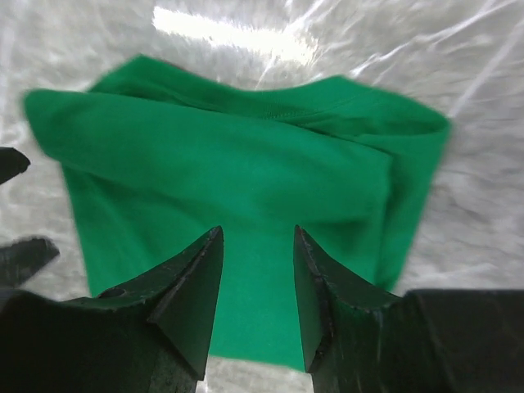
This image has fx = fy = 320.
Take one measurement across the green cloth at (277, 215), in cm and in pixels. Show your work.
Real size ≈ 24.6 cm
Endpoints: (66, 179), (412, 239)
Size in the image = √((412 − 66)² + (239 − 179)²) = 351 px
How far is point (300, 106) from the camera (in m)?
0.197
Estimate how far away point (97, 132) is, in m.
0.194
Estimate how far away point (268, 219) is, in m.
0.200
